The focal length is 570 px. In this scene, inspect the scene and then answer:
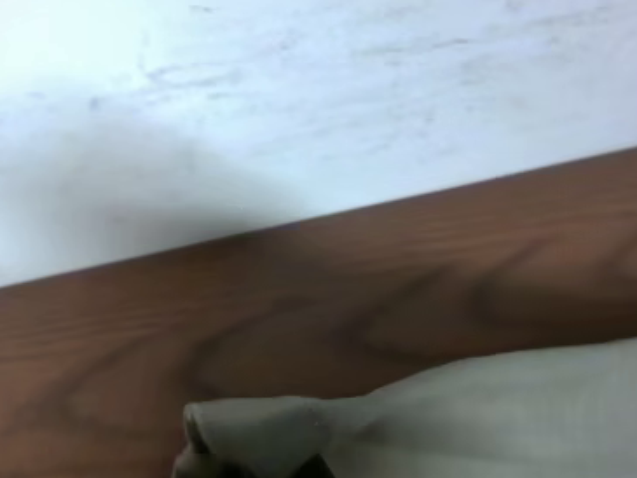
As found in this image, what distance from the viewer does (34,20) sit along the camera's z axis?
253mm

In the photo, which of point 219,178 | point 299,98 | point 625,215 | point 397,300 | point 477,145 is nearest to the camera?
point 299,98

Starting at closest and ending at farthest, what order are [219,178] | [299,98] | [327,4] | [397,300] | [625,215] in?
[327,4] → [299,98] → [219,178] → [397,300] → [625,215]

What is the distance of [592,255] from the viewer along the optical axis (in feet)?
1.440

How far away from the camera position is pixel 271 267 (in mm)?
413

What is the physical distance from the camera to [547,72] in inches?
15.48

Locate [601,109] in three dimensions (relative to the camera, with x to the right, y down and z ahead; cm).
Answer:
(21.2, -9.7, 44.7)

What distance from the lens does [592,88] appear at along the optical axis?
422mm

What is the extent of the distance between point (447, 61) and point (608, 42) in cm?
11.6

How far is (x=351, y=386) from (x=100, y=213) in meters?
0.199

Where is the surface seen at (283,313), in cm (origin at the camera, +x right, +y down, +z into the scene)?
(-2.5, 5.2, 39.2)

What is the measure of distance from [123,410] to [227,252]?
0.445 ft

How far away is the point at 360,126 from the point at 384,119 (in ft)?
0.055

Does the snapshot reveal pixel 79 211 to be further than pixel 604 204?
No

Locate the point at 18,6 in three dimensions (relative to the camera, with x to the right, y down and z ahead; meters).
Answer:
(-0.134, -0.104, 0.247)

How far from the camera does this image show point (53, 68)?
275 millimetres

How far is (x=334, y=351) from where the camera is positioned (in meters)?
0.378

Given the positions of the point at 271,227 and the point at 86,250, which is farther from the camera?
the point at 271,227

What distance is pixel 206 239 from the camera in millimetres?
423

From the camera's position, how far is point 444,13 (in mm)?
327

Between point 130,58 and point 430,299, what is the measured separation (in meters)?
0.252

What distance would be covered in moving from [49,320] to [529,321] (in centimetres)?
33.3

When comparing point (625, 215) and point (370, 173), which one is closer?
point (370, 173)
